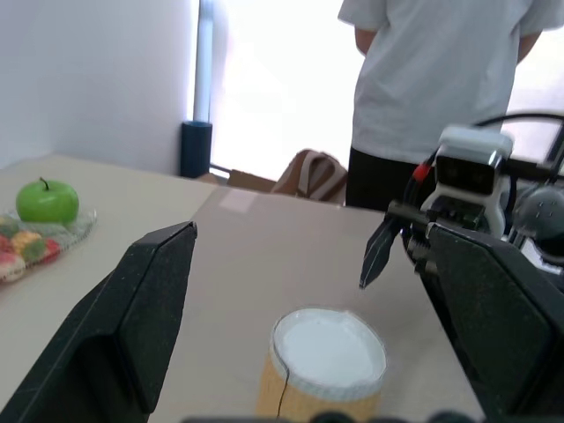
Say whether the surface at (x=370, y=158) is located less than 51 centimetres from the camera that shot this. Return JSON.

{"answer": false}

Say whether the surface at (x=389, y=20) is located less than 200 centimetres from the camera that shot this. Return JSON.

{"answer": true}

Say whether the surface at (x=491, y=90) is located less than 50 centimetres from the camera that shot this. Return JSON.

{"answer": false}

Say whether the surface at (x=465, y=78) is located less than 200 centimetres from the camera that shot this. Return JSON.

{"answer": true}

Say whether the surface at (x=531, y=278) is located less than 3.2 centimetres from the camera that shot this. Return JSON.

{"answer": false}

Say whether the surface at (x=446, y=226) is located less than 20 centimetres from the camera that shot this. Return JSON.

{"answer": true}

